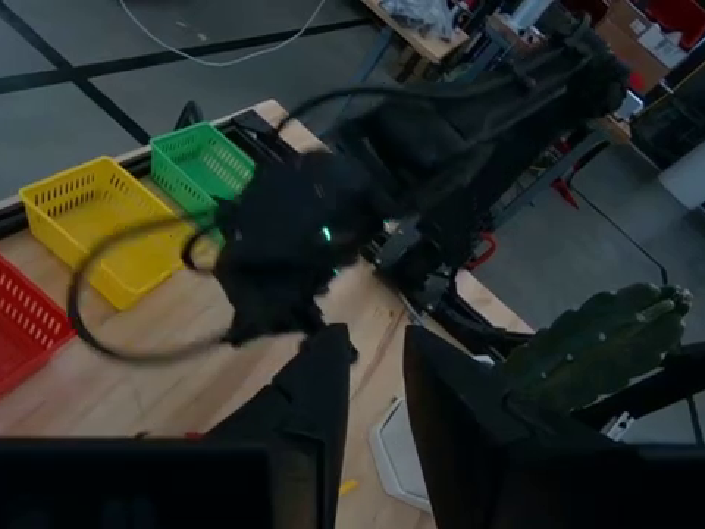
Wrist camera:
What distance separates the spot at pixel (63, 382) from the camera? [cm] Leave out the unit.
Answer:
41.2
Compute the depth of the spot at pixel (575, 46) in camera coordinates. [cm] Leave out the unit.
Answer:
41.1
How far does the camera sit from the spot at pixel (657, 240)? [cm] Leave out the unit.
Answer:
465.9
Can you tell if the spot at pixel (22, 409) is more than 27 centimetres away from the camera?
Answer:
Yes
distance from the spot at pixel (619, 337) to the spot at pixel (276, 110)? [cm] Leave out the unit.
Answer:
72.2
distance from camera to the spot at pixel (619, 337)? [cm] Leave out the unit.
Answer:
35.5
